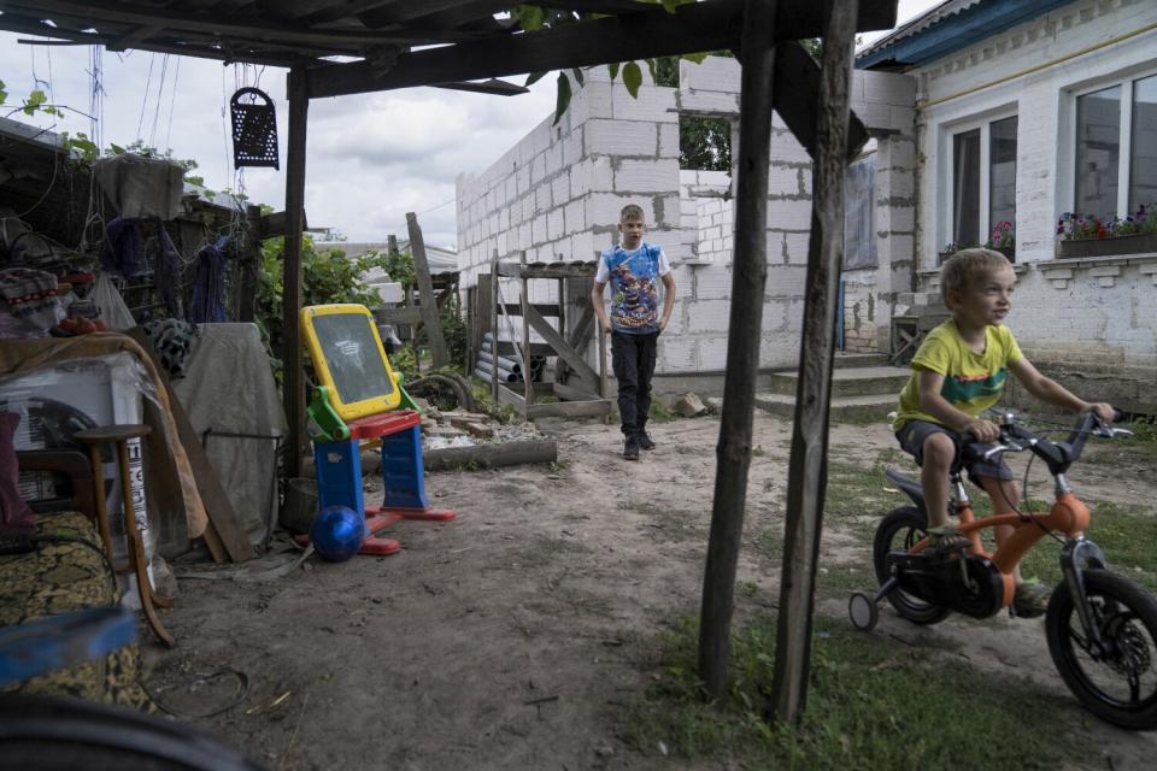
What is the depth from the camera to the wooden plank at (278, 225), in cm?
497.3
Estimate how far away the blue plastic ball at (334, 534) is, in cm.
419.9
